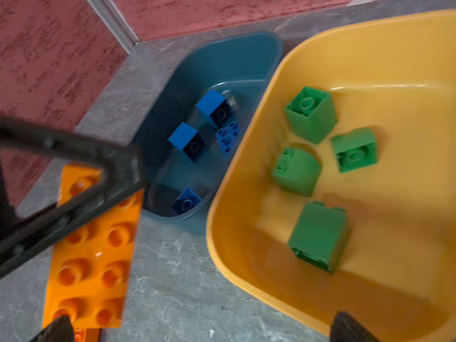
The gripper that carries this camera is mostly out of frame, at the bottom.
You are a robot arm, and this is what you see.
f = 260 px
Q: How much approach distance remains between the fingertips and the orange brick at pixel (91, 266)? Reply in plain English.
A: Looking down the gripper's axis, the fingertips are behind the orange brick at pixel (91, 266) by 1.8 centimetres.
Q: Which side of the fingers is the orange brick at pixel (91, 266) on, and how far over? Reply in plain English.
A: With respect to the gripper tips, the lateral displacement of the orange brick at pixel (91, 266) is 4.1 centimetres to the left.
Q: wrist camera vertical offset from the gripper axis to the orange brick at pixel (91, 266)
Reply in plain English.
A: For the arm to point straight at the orange brick at pixel (91, 266), its up/down shift in the gripper's own frame is 1.2 centimetres up.
